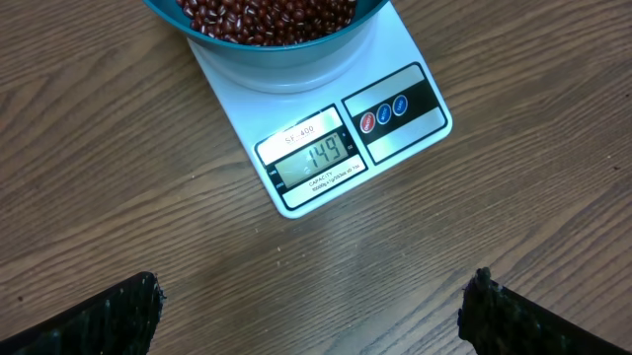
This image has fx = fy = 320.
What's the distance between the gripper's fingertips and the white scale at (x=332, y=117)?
6.4 inches
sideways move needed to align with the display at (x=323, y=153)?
Right: 0.2 inches
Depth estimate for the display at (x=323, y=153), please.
9.3 inches
